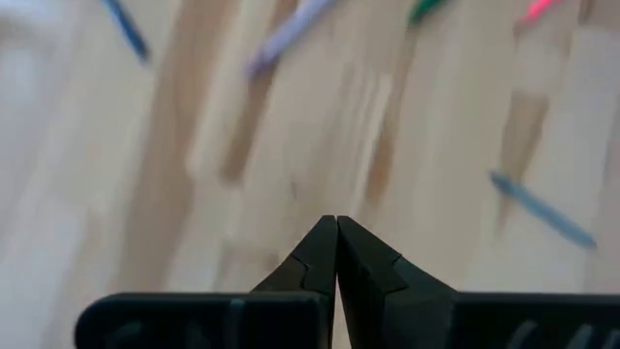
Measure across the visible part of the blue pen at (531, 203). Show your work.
Actual size ≈ 10.0 cm
Endpoints: (490, 174), (596, 248)
Size in pixels = sqrt((596 - 490)^2 + (248 - 174)^2) = 129 px
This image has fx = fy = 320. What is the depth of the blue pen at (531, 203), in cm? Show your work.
Depth = focal length * actual size / size in pixels = 320 * 10.0 / 129 = 24.8 cm
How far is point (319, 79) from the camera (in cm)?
24.6
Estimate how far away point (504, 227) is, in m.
0.241
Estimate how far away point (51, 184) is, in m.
0.232
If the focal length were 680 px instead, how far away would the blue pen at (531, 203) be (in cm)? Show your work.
Depth = focal length * actual size / size in pixels = 680 * 10.0 / 129 = 52.7 cm
